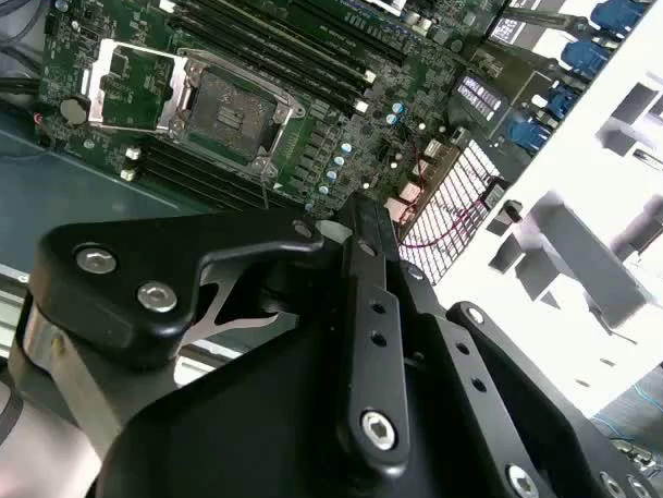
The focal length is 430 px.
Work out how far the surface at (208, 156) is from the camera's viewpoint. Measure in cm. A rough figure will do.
35 cm
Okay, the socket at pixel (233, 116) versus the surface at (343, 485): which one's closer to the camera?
the surface at (343, 485)
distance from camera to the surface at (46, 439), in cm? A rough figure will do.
39 cm
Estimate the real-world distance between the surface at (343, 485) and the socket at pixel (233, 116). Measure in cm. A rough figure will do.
32 cm
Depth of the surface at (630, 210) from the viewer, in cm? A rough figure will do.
38 cm
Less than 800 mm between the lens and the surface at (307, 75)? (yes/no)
yes
